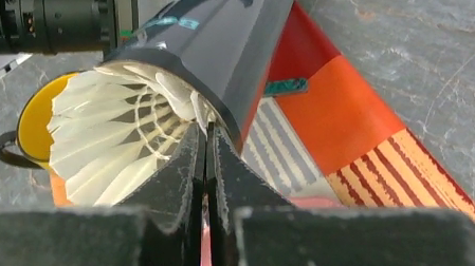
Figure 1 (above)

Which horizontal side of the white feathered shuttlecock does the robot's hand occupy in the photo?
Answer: Right
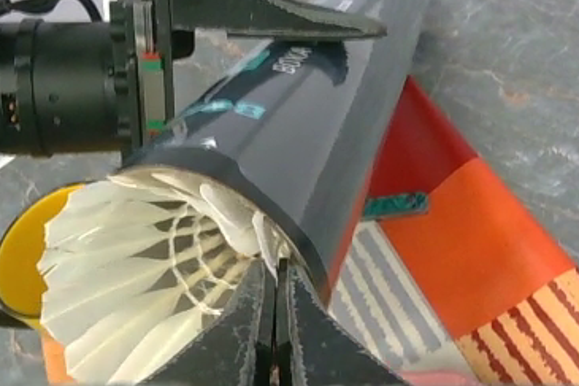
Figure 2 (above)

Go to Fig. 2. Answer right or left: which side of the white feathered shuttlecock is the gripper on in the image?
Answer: Right
